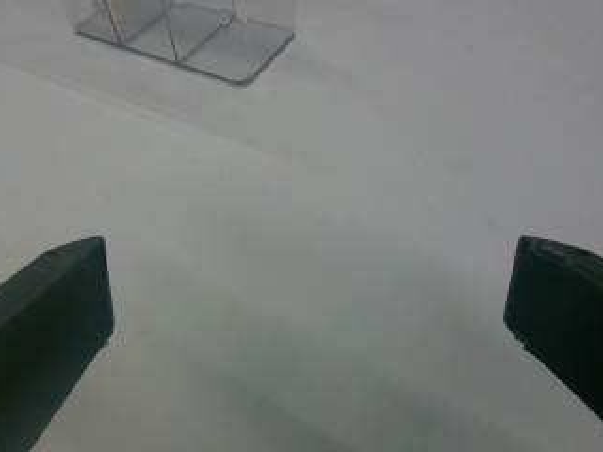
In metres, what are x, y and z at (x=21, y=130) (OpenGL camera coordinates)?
(-0.139, 0.048, -0.192)

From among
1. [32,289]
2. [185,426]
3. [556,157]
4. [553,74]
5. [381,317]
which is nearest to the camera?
[32,289]

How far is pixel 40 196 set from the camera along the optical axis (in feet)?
0.551

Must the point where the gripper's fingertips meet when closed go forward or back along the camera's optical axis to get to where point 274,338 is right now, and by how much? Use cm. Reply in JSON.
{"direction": "forward", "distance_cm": 2.3}

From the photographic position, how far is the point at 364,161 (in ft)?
0.601

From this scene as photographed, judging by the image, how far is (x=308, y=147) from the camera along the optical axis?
0.187 meters

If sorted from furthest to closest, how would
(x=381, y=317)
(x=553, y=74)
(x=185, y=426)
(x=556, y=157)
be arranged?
(x=553, y=74) → (x=556, y=157) → (x=381, y=317) → (x=185, y=426)

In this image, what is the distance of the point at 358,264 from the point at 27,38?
0.250 metres

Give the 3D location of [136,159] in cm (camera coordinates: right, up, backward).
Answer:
(-7.6, 3.1, -18.2)

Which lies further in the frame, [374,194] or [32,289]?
[374,194]

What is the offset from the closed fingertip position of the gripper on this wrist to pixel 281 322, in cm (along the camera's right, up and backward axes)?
(-0.7, -2.6, -2.6)

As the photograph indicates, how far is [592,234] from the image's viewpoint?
0.163 meters

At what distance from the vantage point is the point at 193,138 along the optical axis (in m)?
0.190

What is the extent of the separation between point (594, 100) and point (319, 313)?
177 millimetres

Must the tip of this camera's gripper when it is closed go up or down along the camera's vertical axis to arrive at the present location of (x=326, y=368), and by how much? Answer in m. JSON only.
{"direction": "down", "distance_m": 0.039}

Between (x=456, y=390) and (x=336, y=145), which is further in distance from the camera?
(x=336, y=145)

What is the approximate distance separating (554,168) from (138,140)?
18.6cm

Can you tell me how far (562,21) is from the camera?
0.251 metres

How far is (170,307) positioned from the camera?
14.1cm

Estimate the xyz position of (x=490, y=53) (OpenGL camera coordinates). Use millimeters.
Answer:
(103, 95, -232)

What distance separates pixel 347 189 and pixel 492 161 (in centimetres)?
6.6

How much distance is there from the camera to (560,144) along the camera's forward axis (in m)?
0.192

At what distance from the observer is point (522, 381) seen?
0.428ft

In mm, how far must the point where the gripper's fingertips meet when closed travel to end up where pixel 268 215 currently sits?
55

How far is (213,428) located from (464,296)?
3.68 inches

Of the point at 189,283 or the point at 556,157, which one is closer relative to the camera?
the point at 189,283

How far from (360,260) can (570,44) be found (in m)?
0.189
